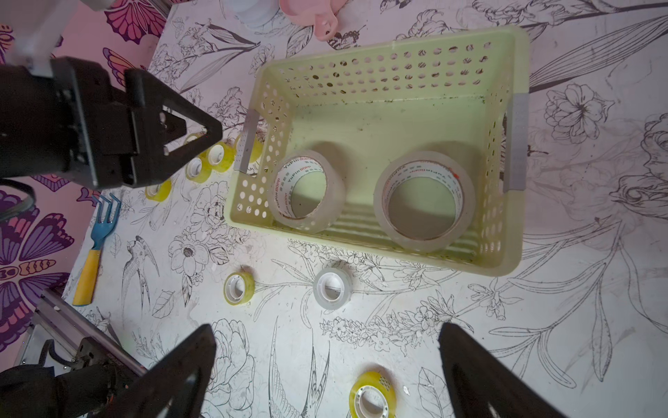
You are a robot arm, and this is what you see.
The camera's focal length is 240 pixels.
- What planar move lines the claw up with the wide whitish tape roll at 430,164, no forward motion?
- 10.9 cm to the right, 1.1 cm up
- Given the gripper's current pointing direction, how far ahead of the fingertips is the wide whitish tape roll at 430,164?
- 18.6 cm
